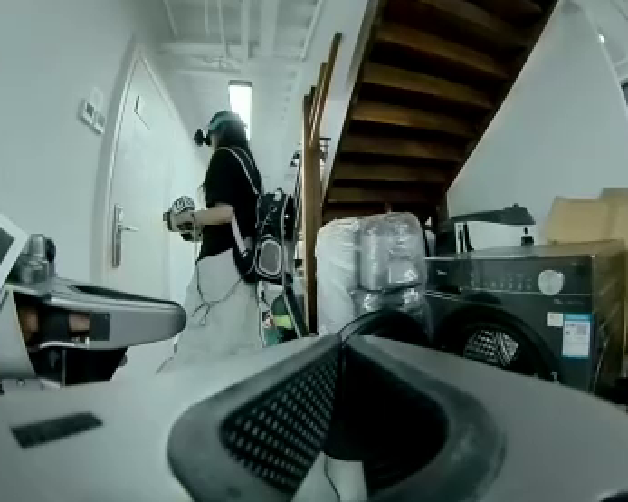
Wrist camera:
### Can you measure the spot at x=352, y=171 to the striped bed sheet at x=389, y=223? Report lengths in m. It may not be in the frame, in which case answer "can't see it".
can't see it

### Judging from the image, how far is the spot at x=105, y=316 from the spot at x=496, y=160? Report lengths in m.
Approximately 2.35 m.

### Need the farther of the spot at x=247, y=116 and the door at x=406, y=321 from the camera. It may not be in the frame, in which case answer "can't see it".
The spot at x=247, y=116.

